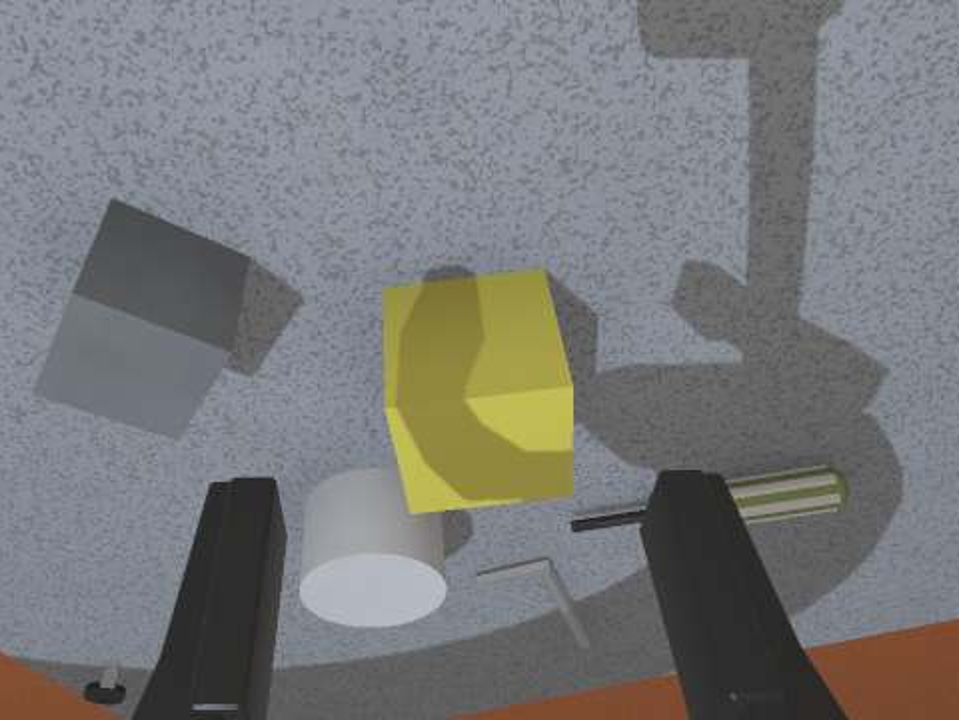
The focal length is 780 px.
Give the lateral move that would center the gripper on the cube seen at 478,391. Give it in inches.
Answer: 0.4 inches to the right
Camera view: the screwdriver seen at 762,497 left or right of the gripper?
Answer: right
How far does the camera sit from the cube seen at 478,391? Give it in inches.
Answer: 7.9 inches
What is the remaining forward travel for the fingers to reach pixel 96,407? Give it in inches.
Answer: 2.6 inches
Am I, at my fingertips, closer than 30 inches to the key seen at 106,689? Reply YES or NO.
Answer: YES
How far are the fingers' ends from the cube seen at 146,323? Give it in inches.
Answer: 3.9 inches
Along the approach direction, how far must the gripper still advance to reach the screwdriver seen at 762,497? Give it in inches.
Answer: 3.9 inches
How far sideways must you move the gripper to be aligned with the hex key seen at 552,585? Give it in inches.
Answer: 2.2 inches to the right
